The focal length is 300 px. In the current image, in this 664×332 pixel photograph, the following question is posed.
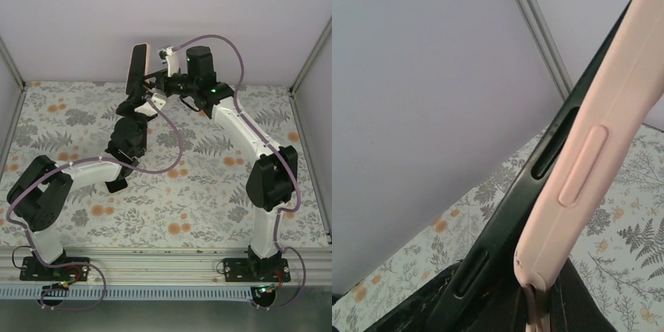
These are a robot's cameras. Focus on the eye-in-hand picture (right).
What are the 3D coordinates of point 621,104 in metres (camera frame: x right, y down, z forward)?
(0.023, -0.012, 0.054)

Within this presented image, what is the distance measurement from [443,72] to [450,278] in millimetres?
566

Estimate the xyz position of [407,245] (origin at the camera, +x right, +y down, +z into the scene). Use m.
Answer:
(-0.190, 0.169, 0.654)

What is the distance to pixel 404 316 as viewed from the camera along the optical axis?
0.283 ft

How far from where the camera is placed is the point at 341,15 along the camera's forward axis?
20.01 inches

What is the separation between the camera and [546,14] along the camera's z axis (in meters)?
0.59

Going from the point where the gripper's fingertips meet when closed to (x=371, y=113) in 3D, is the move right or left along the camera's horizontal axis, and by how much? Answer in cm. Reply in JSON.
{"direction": "left", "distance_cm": 24.7}

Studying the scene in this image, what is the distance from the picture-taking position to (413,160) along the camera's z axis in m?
0.66

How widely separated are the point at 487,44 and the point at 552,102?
0.22 m

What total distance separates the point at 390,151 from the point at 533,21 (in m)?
0.40

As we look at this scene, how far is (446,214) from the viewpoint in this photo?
659mm

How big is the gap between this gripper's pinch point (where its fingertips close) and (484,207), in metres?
0.52

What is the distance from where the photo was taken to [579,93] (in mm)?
61

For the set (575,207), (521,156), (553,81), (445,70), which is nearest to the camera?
(575,207)

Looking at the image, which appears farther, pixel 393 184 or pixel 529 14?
pixel 393 184

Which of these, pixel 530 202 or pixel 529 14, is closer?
pixel 530 202

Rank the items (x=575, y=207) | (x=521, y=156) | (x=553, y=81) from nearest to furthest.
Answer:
(x=575, y=207)
(x=521, y=156)
(x=553, y=81)

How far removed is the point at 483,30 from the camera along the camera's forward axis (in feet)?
1.97

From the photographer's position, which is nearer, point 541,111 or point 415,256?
point 415,256

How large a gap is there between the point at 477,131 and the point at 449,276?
60.7 cm

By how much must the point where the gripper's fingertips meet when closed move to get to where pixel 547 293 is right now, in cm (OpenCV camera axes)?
(-0.2, -0.3, -2.1)

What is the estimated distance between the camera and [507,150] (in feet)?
2.42

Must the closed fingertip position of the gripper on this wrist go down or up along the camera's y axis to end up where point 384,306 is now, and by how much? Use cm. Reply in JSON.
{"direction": "down", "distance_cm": 22.4}

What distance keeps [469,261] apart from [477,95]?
60.0 cm

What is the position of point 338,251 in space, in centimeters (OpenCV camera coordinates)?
(-34.1, 18.4, 68.1)

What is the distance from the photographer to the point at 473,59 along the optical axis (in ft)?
2.02

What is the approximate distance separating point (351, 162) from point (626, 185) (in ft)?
1.68
